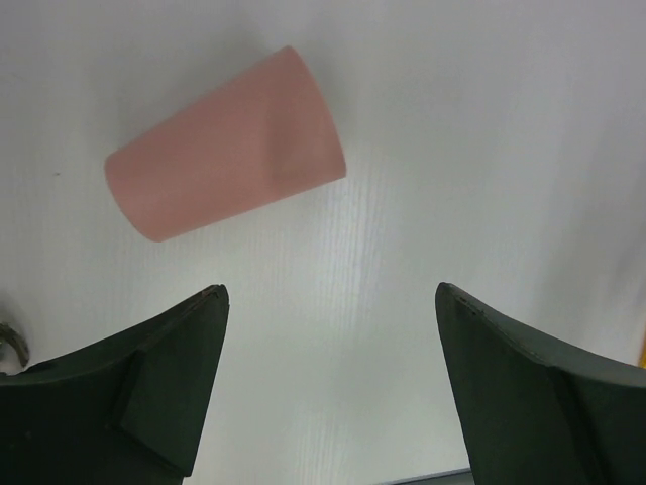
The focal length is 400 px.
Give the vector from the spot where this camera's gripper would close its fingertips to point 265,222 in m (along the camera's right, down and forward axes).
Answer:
(-0.049, -0.035, 0.155)

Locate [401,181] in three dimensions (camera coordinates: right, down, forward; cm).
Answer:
(6.0, -5.1, 32.7)

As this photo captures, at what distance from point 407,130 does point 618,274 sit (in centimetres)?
30.6

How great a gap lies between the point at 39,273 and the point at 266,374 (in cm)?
18.6

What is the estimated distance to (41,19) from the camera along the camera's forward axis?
23.4cm

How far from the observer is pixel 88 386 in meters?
0.065

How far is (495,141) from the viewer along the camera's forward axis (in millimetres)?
343

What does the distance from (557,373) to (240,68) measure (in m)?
0.267

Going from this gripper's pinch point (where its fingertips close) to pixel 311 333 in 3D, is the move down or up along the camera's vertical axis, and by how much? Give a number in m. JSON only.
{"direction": "down", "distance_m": 0.059}

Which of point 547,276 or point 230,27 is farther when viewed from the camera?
point 547,276

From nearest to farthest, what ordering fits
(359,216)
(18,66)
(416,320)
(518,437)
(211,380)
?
(518,437), (211,380), (18,66), (359,216), (416,320)

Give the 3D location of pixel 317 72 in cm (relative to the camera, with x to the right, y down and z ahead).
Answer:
(-0.8, -12.4, 28.5)

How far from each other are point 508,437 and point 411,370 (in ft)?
1.012

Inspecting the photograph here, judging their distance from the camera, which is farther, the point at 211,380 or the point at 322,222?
the point at 322,222

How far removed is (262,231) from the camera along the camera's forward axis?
0.305m

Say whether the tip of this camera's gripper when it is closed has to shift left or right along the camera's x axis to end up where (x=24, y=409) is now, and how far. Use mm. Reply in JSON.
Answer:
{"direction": "left", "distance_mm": 42}

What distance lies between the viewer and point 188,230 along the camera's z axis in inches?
10.69

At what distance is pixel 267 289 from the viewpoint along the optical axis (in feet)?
1.046

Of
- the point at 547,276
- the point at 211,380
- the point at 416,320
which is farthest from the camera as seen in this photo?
the point at 547,276

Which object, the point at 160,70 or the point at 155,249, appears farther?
the point at 155,249

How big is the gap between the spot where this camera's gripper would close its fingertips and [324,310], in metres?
0.193

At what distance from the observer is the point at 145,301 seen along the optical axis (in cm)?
29.4

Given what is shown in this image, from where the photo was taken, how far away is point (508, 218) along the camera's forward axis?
36.8 centimetres

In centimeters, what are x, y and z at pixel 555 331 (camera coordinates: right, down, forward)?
(24.7, 9.6, 42.5)

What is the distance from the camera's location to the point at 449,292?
0.132 metres

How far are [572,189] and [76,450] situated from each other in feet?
1.416

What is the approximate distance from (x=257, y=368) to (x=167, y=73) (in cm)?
23.6
